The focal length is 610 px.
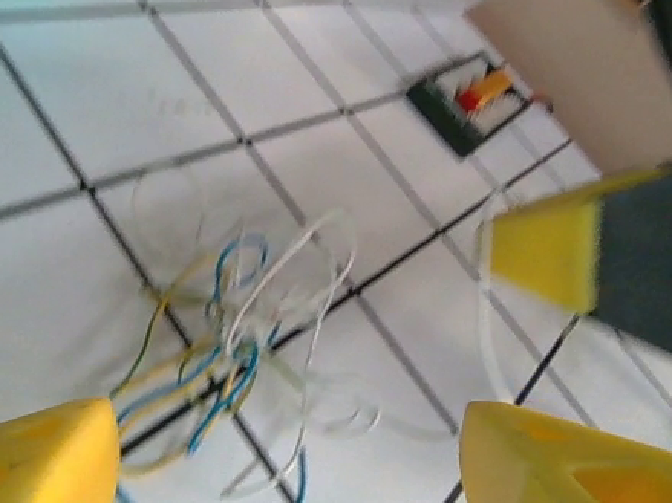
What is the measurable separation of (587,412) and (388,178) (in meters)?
0.185

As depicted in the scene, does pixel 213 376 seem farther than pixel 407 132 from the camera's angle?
No

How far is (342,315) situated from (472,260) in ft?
0.423

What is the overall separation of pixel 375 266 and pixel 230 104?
0.122 meters

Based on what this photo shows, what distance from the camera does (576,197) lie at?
0.191 meters

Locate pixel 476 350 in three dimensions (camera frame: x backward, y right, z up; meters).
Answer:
(-0.351, 0.078, -0.055)

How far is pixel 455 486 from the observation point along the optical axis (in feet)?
0.953

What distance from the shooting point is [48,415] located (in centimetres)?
8.3

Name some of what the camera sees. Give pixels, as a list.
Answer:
- cables (230, 352)

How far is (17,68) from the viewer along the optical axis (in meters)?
0.258

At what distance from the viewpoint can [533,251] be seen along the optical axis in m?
0.189

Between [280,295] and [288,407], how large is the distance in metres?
0.053

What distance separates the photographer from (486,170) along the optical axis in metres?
0.472

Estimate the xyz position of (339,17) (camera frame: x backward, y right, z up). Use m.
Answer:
(-0.463, 0.002, 0.183)

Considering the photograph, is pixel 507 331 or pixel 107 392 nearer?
pixel 107 392

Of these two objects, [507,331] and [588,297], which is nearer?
[588,297]

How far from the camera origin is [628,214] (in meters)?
0.177

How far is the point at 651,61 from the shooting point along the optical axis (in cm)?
61.1
